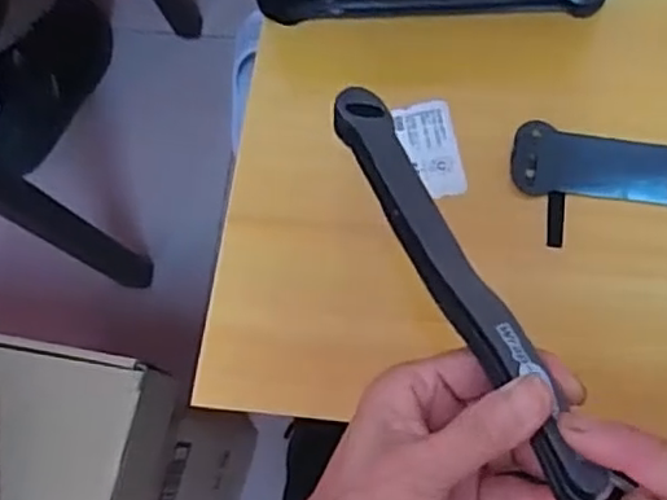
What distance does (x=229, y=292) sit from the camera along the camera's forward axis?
0.43 m

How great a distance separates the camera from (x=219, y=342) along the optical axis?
1.389ft

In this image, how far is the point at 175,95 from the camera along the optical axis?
1097 millimetres

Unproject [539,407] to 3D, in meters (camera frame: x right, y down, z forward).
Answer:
(0.067, 0.051, 0.234)

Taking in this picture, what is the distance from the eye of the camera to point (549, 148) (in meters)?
0.42

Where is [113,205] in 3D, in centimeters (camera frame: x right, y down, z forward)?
(-26.8, -5.3, 101.3)

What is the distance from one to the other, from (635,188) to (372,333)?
0.17m

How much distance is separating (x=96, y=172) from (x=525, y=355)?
0.86 metres

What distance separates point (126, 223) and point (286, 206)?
59.9 cm

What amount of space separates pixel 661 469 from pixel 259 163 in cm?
30.2

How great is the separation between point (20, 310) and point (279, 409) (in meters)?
0.70

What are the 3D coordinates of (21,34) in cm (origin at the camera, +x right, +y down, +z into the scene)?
(-40.7, -28.5, 111.4)

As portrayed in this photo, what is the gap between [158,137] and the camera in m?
1.07

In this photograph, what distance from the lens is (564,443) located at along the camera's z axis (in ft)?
0.77

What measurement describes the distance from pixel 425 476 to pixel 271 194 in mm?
248

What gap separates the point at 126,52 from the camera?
3.653 ft

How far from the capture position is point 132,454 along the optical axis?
0.57 meters

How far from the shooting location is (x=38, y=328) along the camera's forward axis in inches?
39.74
